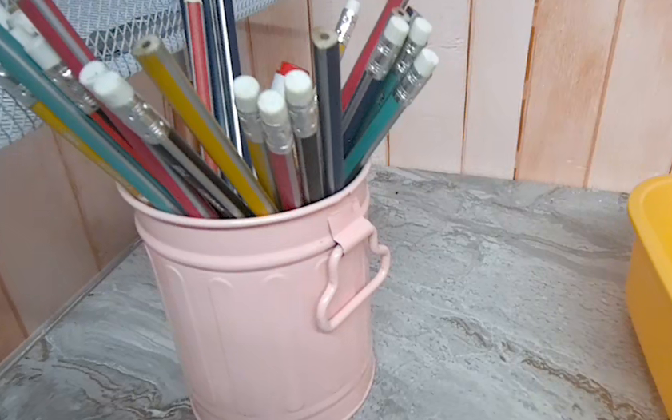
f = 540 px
depth reading for the spot at (172, 350) = 31 cm.
depth reading for the spot at (19, 396) = 29 cm.
depth reading for the spot at (141, 101) = 15 cm.
depth reading for the spot at (664, 55) = 39 cm.
depth reading for the spot at (297, 358) = 22 cm.
depth reading for the spot at (115, 103) = 15 cm.
the spot at (377, 106) z distance from camera = 20 cm.
